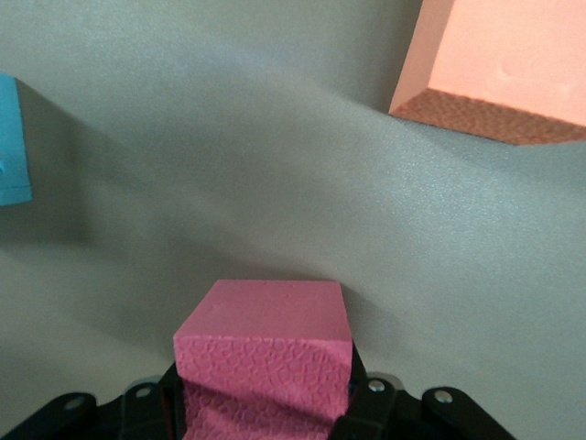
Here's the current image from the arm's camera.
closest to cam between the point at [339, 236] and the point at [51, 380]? the point at [339, 236]
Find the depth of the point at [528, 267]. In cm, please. ~16.2 centimeters
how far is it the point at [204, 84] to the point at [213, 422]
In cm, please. ~13.7 centimeters
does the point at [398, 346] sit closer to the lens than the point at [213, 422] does no
